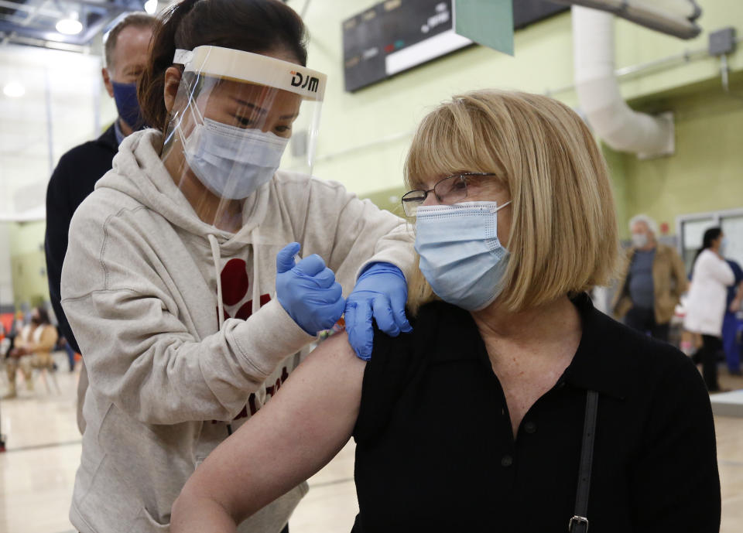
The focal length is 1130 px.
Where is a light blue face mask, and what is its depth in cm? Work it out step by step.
Pixel: (462, 252)
Edge pixels: (447, 206), (479, 309)
Apparent size = sqrt((479 - 447)**2 + (309 - 206)**2) = 108 px
Physical size ~ 14.4 cm
Distance from the camera = focal length * physical size / apparent size = 1130 * 14.4 / 108 = 150.7 cm
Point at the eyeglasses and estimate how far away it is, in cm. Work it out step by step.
Pixel: (444, 191)
Edge pixels: (402, 206), (494, 174)
Apparent size = sqrt((494 - 402)**2 + (206 - 174)**2) = 97 px
Physical size ~ 13.1 cm
Distance from the camera = focal length * physical size / apparent size = 1130 * 13.1 / 97 = 152.6 cm
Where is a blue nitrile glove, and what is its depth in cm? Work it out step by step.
Pixel: (377, 305)
Edge pixels: (358, 356), (392, 264)
Apparent size = sqrt((392 - 358)**2 + (356 - 264)**2) = 98 px
Physical size ~ 12.8 cm
Distance from the camera = focal length * physical size / apparent size = 1130 * 12.8 / 98 = 147.6 cm
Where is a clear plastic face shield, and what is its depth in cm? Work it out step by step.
Pixel: (238, 128)
Edge pixels: (195, 210), (277, 59)
Apparent size = sqrt((277 - 195)**2 + (210 - 59)**2) = 172 px
Physical size ~ 23.2 cm
Distance from the camera = focal length * physical size / apparent size = 1130 * 23.2 / 172 = 152.4 cm
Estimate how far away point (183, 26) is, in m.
1.529
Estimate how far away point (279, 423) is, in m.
1.441
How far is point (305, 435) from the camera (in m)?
1.444
